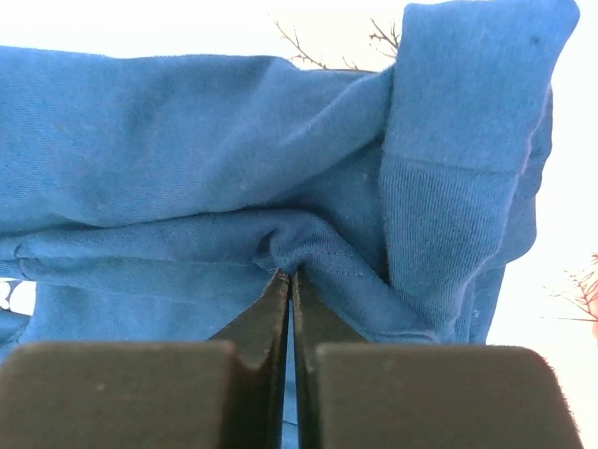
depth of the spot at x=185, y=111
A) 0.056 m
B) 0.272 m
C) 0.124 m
C
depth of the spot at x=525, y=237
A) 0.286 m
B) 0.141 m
B
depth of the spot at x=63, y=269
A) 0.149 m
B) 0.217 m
A
